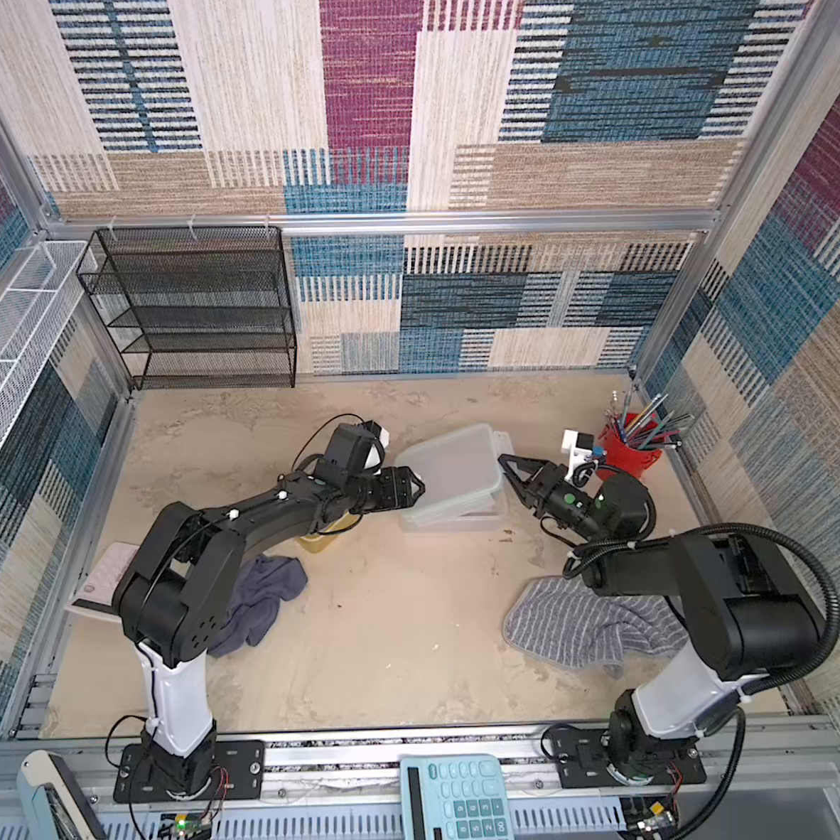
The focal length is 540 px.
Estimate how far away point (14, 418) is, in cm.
71.4
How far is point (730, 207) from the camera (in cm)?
92.9
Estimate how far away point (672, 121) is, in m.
0.847
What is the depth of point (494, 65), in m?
0.779
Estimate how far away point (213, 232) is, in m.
0.944
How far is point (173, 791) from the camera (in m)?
0.682
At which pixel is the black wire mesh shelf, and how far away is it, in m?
(181, 305), 1.111 m
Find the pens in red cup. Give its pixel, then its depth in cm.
(644, 427), 100.1 cm
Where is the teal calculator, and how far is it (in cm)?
(441, 796), 71.0 cm
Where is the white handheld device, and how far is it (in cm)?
(52, 807), 70.1 cm
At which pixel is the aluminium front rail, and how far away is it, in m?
(578, 765), 0.745 m
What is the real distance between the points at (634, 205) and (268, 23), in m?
0.671
